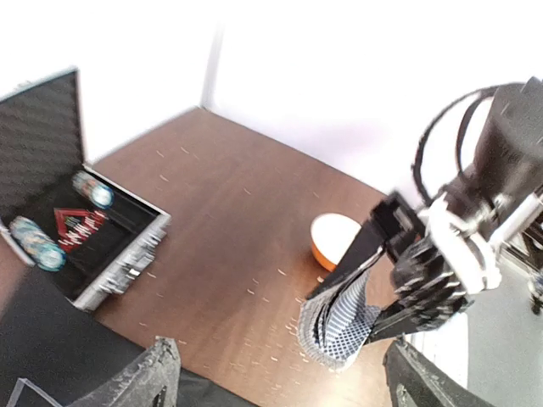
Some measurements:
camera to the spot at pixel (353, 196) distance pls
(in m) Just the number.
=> 0.681
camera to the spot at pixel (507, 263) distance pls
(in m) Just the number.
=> 0.688
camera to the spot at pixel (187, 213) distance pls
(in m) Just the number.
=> 0.491
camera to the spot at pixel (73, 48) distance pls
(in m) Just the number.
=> 0.340
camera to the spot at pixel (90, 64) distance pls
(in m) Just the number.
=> 0.393
